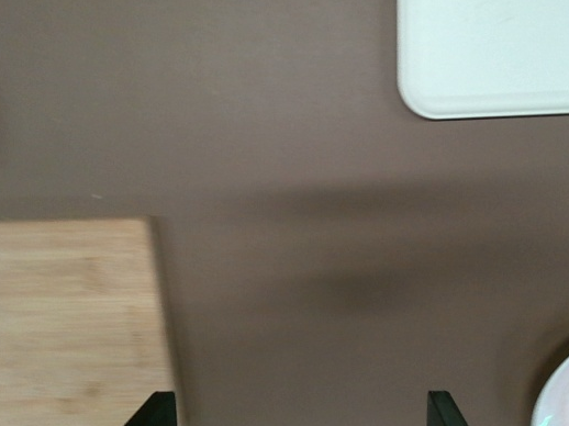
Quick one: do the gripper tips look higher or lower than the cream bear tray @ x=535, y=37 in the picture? In the picture, the gripper tips appear lower than the cream bear tray @ x=535, y=37.
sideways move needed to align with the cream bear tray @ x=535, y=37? Approximately 7.2 inches to the right.
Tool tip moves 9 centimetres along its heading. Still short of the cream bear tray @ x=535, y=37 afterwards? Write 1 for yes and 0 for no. 1
